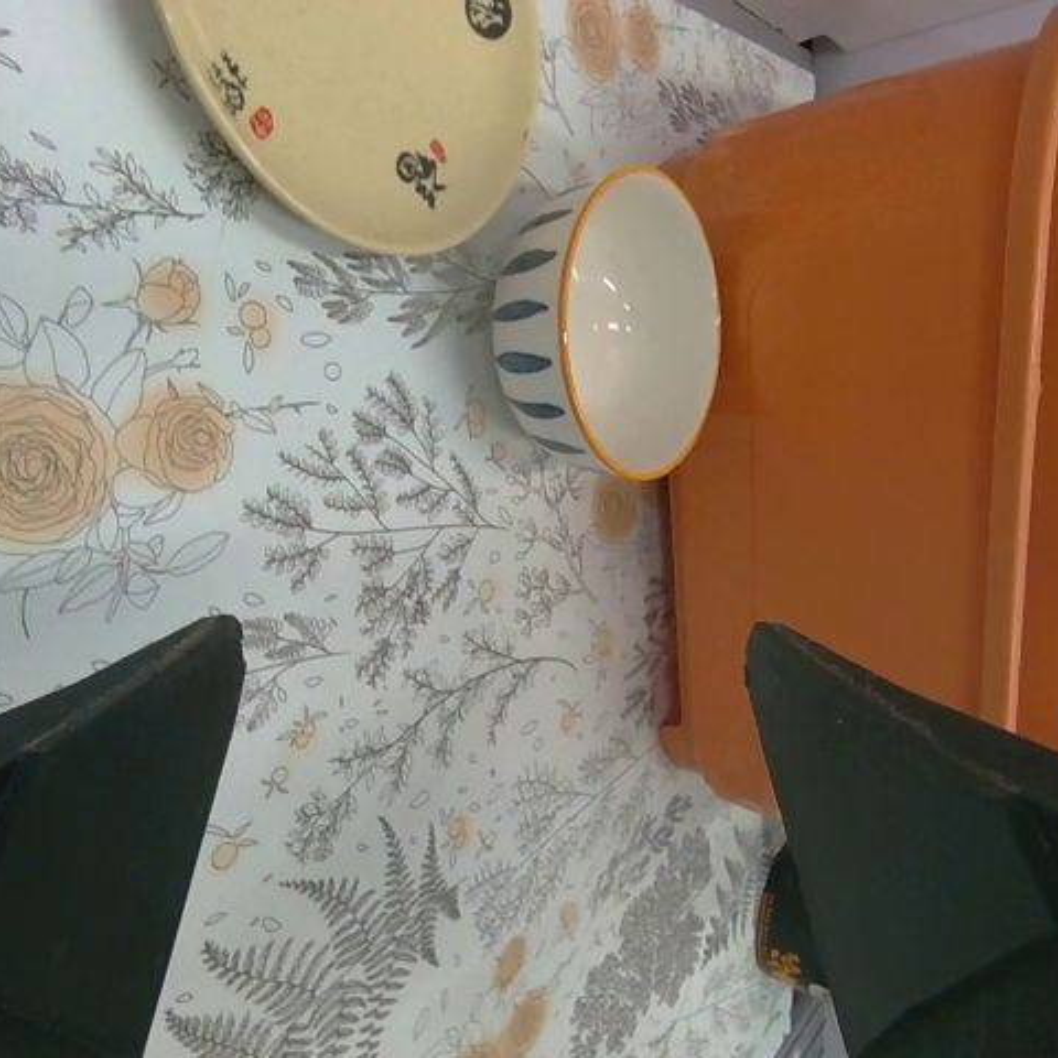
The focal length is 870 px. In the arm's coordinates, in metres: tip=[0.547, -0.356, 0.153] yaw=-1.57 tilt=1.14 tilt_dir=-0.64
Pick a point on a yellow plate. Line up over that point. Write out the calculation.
Yellow plate: at (355, 111)
Spot straight below the gripper: (121, 587)
Gap right in the picture ≈ 0.071 m
Gap up in the picture ≈ 0.142 m
Picture right, in the arm's axes = (cos(yaw), sin(yaw)) = (cos(-1.57), sin(-1.57)) = (0.001, -1.000)
Picture up, in the arm's axes = (-sin(yaw), cos(yaw)) = (1.000, 0.001)
Move = gap right × picture right + gap up × picture up = 0.071 × (0.001, -1.000) + 0.142 × (1.000, 0.001) = (0.142, -0.071) m
New position = tip + move = (0.547, -0.356) + (0.142, -0.071) = (0.689, -0.427) m
Length of the move = √(0.142² + (-0.071)²) = 0.159 m
Lined up before moving (within 0.02 m)? 0.159 ≥ 0.02, so no
